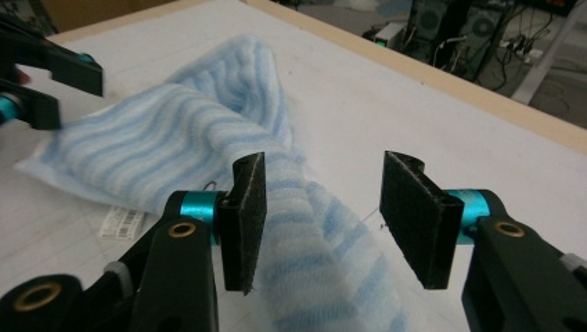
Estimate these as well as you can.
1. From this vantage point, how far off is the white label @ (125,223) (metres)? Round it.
0.21 metres
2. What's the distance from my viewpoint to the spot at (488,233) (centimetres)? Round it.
6 centimetres
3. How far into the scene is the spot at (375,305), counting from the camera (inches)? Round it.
6 inches
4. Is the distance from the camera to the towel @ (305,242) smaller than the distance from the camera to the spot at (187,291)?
no
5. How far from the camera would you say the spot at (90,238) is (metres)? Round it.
0.21 metres
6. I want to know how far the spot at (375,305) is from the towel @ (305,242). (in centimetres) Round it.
5 centimetres
